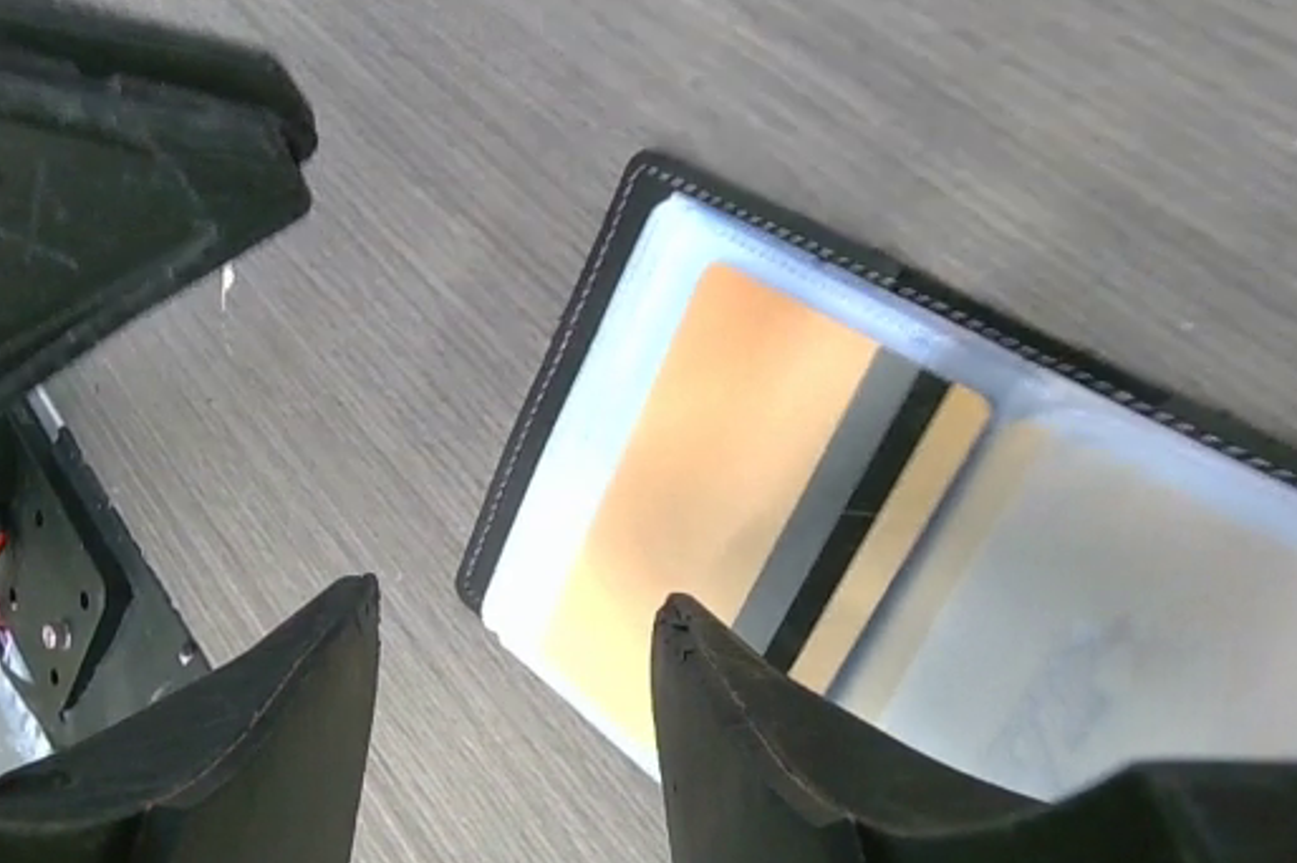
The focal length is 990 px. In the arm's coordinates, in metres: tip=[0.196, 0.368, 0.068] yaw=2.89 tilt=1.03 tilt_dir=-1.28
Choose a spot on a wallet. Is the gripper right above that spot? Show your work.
Wallet: pixel (1020, 553)
Going straight down, the gripper lands at: (671, 578)
Gap right in the picture ~ 0.060 m
Gap up in the picture ~ 0.009 m
Picture right, in the arm's axes = (cos(yaw), sin(yaw)) = (cos(2.89), sin(2.89)) = (-0.969, 0.249)
Picture up, in the arm's axes = (-sin(yaw), cos(yaw)) = (-0.249, -0.969)
Move = gap right * picture right + gap up * picture up = 0.060 * (-0.969, 0.249) + 0.009 * (-0.249, -0.969) = (-0.060, 0.006) m
New position = tip + move = (0.196, 0.368) + (-0.060, 0.006) = (0.136, 0.374) m
Distance to move = sqrt((-0.060)**2 + 0.006**2) = 0.060 m
Lined up (within 0.02 m)? 0.060 >= 0.02, so no
